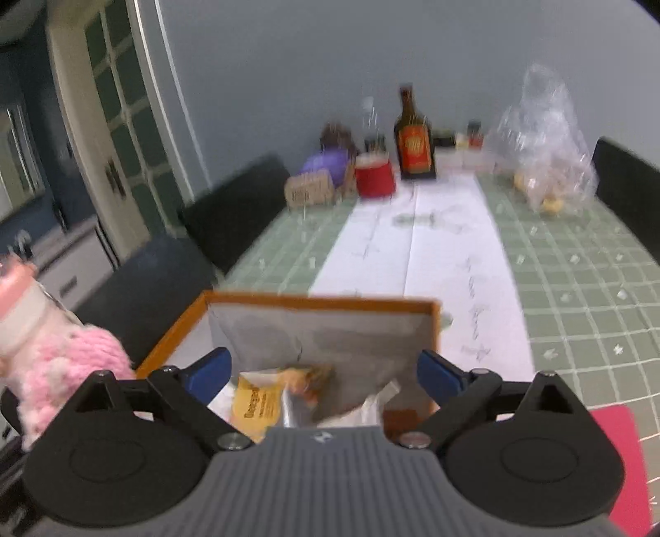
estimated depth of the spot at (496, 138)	52.0 cm.
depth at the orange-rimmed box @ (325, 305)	24.4 cm.
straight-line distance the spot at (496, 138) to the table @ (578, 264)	31.9 cm.
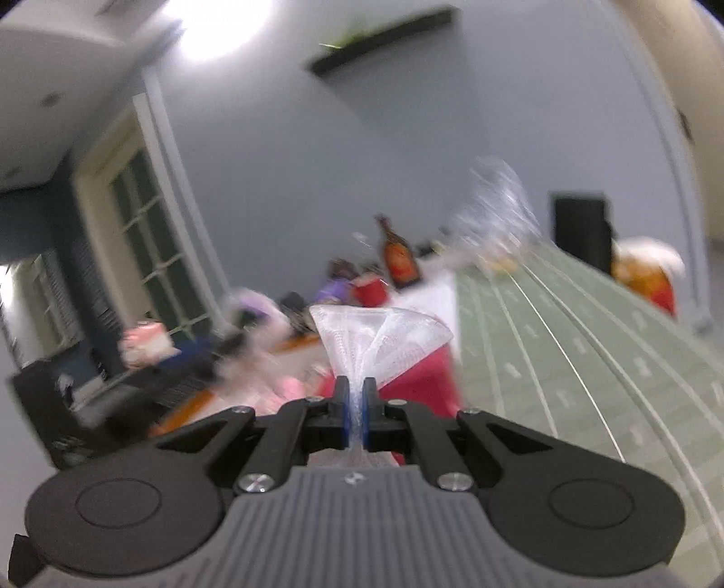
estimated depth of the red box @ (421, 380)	25.4 cm.
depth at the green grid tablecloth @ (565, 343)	39.3 cm.
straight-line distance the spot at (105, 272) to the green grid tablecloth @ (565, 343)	225.7 cm.
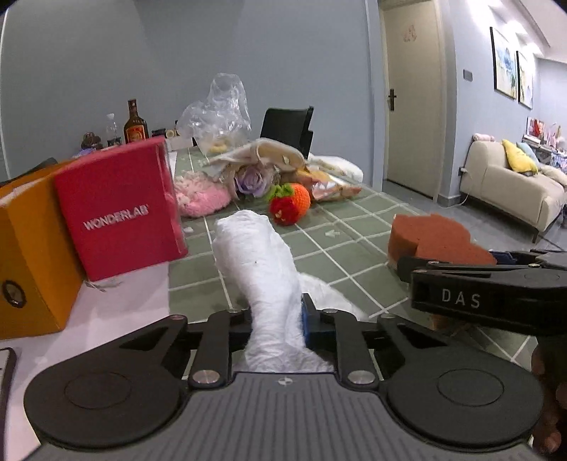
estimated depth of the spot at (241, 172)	35.0 cm.
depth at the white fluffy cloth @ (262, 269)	12.3 cm.
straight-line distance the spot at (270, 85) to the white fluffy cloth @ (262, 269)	124.0 cm.
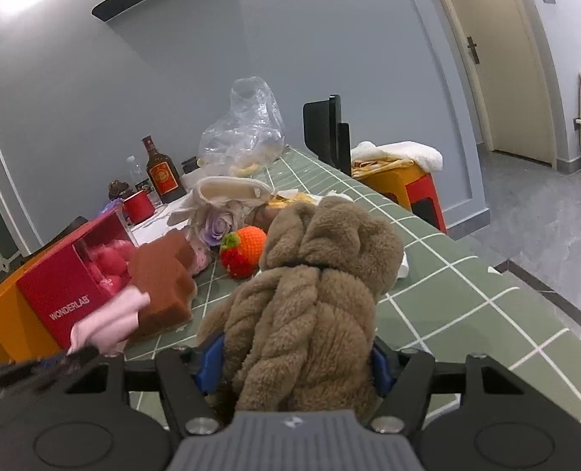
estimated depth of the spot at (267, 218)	36.7 cm.
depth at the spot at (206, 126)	115.2 cm.
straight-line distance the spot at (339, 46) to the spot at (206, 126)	62.6 cm.
